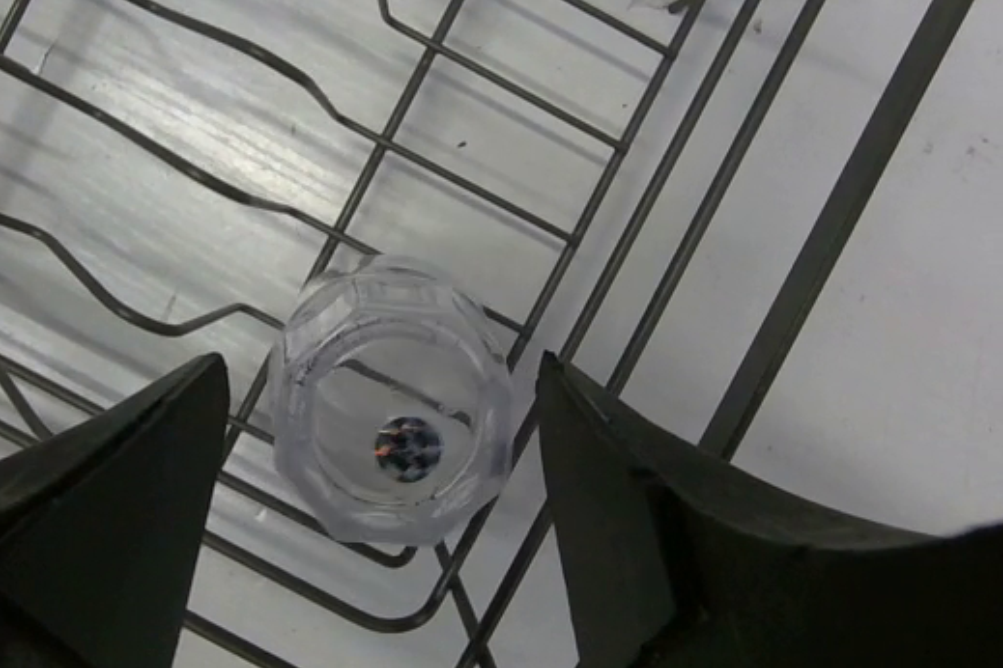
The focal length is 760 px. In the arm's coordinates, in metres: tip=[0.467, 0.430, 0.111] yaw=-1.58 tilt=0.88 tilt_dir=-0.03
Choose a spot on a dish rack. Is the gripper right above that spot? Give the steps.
Dish rack: pixel (70, 145)
Going straight down, the gripper lands at: (380, 369)
Error right in the picture ≈ -0.098 m
Error up in the picture ≈ 0.062 m
Picture right, in the arm's axes = (cos(yaw), sin(yaw)) = (cos(-1.58), sin(-1.58)) = (-0.009, -1.000)
Picture up, in the arm's axes = (-sin(yaw), cos(yaw)) = (1.000, -0.009)
Move = error right · picture right + error up · picture up = -0.098 · (-0.009, -1.000) + 0.062 · (1.000, -0.009) = (0.063, 0.097) m
New position = tip + move = (0.467, 0.430) + (0.063, 0.097) = (0.530, 0.527) m
Length of the move = √(0.063² + 0.097²) = 0.116 m
Lined up (within 0.02 m)? 0.116 ≥ 0.02, so no
